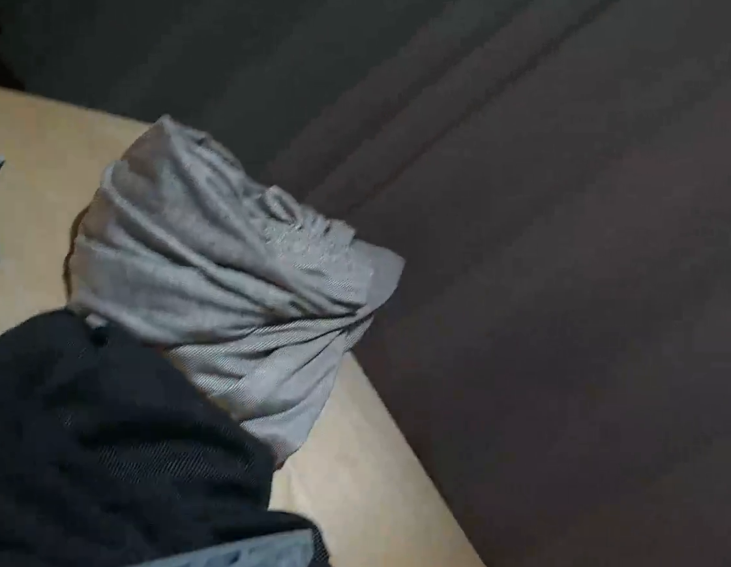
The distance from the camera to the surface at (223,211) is 401 mm.
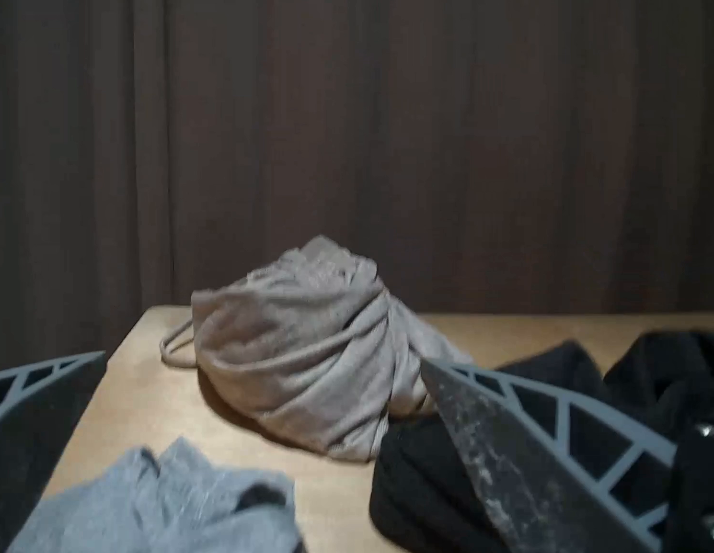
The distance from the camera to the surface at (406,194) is 1103 mm.
